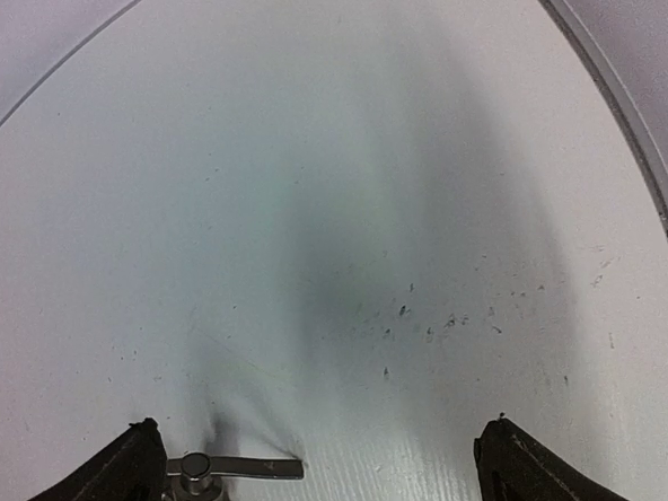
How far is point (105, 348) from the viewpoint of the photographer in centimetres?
26.3

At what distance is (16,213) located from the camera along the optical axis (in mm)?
355

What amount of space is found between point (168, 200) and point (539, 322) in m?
0.25

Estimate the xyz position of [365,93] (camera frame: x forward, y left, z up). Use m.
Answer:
(0.233, -0.020, 0.100)

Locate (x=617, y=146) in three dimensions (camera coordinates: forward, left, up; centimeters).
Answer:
(17.7, -16.3, 6.0)

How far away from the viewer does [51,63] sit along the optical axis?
1.383 ft

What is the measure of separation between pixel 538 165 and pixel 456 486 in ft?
0.59

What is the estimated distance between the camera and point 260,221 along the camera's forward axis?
238 mm

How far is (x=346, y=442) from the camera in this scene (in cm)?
19.6

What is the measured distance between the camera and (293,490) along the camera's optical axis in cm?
19.9

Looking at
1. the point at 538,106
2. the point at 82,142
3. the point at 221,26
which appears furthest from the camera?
the point at 82,142

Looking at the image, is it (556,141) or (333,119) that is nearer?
(556,141)

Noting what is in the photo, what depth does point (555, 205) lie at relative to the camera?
0.18 m

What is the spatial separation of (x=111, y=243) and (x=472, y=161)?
27.2 cm

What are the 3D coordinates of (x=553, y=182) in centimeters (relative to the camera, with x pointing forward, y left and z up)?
(18.7, -11.9, 3.7)

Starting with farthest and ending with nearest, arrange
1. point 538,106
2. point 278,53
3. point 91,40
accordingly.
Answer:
point 91,40, point 278,53, point 538,106

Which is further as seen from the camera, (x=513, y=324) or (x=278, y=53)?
(x=278, y=53)

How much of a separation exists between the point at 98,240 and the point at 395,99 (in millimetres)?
258

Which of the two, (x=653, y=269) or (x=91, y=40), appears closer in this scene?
(x=653, y=269)

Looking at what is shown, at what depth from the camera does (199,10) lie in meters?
0.31

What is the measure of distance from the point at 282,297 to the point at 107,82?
0.31 metres

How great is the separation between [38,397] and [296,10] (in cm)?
42.4

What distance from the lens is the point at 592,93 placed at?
18.6cm
